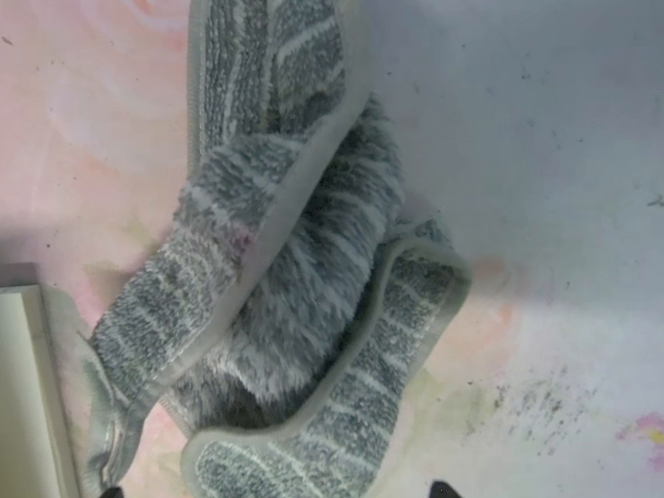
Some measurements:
**Question:** What distance separates the grey striped cloth @ <283, 279> from the surface at <482, 405>? Reply in plain English.
**Answer:** In the real scene, the grey striped cloth @ <283, 279> and the surface at <482, 405> are separated by 0.106 m, point to point.

**Question:** What distance separates the surface at <208, 348> from the surface at <508, 406>? Reply in plain English.
**Answer:** In the real scene, the surface at <208, 348> and the surface at <508, 406> are separated by 0.124 m, point to point.

**Question:** What distance separates the surface at <140, 173> from the surface at <526, 24>? Reply in plain English.
**Answer:** In the real scene, the surface at <140, 173> and the surface at <526, 24> are separated by 0.141 m, point to point.

**Question:** What distance separates the surface at <269, 0> from the surface at <99, 396>? Reply in plain English.
**Answer:** In the real scene, the surface at <269, 0> and the surface at <99, 396> are separated by 0.140 m, point to point.

